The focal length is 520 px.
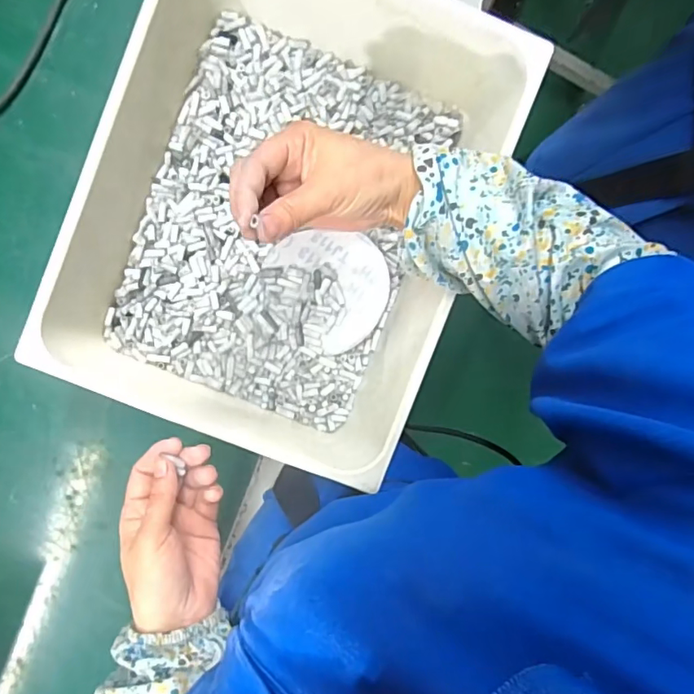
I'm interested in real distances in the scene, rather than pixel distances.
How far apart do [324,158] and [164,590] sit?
28.4 centimetres

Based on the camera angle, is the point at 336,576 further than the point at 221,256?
No

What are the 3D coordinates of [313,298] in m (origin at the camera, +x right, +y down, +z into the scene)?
(-0.034, -0.041, 0.472)

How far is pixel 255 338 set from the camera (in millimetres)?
474

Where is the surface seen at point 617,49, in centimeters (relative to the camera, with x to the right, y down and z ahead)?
(63.5, -70.6, 140.2)

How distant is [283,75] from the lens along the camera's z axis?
1.539 feet

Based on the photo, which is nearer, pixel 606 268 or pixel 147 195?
pixel 606 268

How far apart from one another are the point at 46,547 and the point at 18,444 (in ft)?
0.35

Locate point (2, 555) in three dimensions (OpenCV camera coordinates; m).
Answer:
(-0.329, 0.199, 0.450)

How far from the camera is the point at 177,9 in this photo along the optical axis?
0.40m

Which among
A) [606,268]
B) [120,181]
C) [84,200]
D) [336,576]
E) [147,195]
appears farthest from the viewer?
[147,195]

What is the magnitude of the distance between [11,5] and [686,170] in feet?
1.90

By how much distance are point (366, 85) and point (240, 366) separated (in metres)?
0.27

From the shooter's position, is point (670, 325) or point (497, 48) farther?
point (497, 48)

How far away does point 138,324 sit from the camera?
1.492ft

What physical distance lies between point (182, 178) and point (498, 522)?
377mm

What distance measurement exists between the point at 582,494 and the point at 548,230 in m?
0.16

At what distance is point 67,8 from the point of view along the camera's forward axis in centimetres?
45.8

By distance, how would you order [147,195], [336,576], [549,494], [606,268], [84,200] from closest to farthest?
[336,576], [549,494], [606,268], [84,200], [147,195]

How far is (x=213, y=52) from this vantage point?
1.513 ft

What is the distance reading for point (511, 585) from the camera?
20.4 centimetres

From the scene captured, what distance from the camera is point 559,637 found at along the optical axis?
176mm

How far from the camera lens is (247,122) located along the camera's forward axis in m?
0.47
